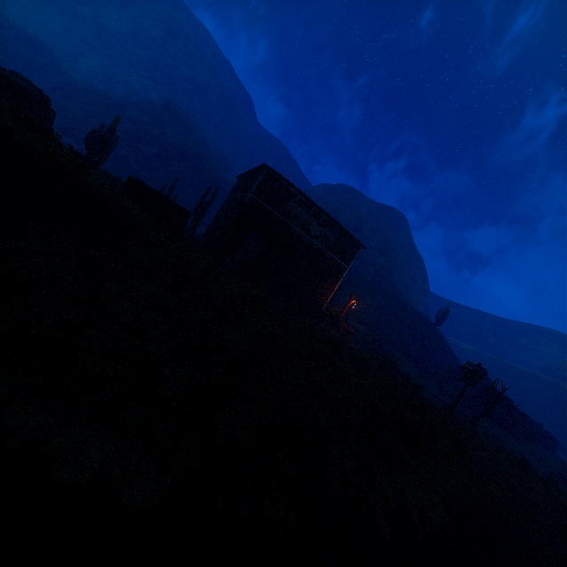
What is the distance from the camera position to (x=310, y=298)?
22.7 metres

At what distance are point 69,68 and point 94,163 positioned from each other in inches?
2686

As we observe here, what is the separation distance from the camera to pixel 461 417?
18094 mm

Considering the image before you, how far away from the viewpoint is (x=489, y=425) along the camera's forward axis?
77.6 feet

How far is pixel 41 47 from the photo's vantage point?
52.6 metres

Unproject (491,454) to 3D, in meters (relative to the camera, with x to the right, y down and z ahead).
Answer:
(9.74, 8.00, 13.30)

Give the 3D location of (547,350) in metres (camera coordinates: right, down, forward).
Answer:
(69.32, 17.53, 74.31)

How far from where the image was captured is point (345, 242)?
22.6 metres

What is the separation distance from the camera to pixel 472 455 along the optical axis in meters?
12.2

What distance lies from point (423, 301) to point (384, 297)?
26160 mm

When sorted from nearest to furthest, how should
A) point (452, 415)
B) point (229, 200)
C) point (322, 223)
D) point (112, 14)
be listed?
point (452, 415), point (322, 223), point (229, 200), point (112, 14)

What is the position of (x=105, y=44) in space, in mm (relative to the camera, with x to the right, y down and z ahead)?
(-44447, -59743, 70938)

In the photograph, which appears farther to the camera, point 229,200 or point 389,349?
point 389,349

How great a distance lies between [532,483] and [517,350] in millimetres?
83330

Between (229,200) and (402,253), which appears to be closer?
(229,200)

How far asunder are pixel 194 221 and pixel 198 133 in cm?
4607

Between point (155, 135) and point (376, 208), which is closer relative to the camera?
point (155, 135)

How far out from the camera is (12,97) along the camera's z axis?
43.4ft

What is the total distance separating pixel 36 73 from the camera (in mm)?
50562

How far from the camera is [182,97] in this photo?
77.1m

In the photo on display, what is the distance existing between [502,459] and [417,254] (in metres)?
55.1

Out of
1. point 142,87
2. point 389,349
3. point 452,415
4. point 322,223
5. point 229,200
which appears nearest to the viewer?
point 452,415

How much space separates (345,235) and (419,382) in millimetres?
15200
